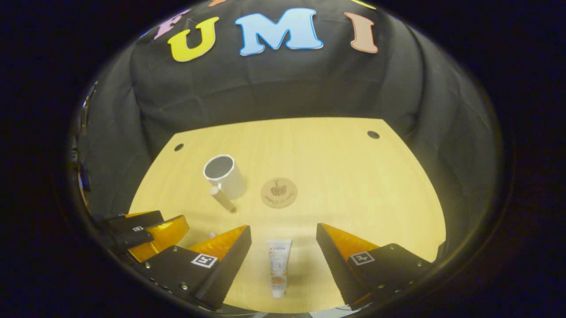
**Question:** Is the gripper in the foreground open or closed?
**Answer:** The gripper is open.

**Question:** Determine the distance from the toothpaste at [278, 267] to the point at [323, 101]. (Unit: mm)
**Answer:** 718

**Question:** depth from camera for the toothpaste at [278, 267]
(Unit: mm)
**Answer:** 215

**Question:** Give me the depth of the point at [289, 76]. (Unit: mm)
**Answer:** 498

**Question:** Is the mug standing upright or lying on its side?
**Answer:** Standing upright

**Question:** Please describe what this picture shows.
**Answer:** A fisheye view shows a gripper with orange fingers over a light wooden table holding a white mug, a round brown coaster and a white tube, with colourful letters on a dark cloth behind it.

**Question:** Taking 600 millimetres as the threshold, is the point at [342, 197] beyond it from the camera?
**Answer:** no

